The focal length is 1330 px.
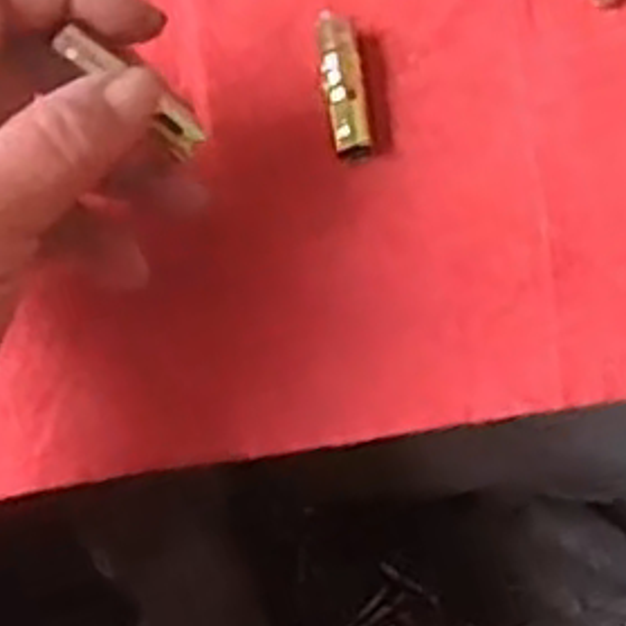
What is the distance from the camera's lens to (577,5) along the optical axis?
377mm

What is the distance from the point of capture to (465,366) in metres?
0.357

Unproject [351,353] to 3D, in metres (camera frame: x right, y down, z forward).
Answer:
(0.010, 0.011, 0.357)

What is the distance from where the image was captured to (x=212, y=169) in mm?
368

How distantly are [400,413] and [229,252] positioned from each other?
6.3 centimetres

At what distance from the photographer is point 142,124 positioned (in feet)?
1.011

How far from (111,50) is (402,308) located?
99mm

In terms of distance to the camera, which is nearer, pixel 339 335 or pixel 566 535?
pixel 339 335

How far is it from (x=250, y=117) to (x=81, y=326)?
73mm

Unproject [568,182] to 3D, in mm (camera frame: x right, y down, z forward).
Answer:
(69, -35, 359)

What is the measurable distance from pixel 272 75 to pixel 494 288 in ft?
0.281

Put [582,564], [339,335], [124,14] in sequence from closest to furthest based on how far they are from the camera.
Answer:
[124,14], [339,335], [582,564]

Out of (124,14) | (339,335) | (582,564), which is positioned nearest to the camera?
(124,14)

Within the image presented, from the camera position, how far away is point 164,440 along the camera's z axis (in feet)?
1.173

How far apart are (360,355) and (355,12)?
0.322ft

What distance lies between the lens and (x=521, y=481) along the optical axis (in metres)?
0.627

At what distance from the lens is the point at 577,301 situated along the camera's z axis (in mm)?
355

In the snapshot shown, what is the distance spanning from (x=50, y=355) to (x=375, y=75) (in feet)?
0.384

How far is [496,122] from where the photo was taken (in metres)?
0.367

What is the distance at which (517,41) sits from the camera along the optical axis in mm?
375

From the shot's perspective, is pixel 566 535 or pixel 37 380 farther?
pixel 566 535

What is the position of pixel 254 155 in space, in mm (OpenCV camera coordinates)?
(-16, -42, 368)
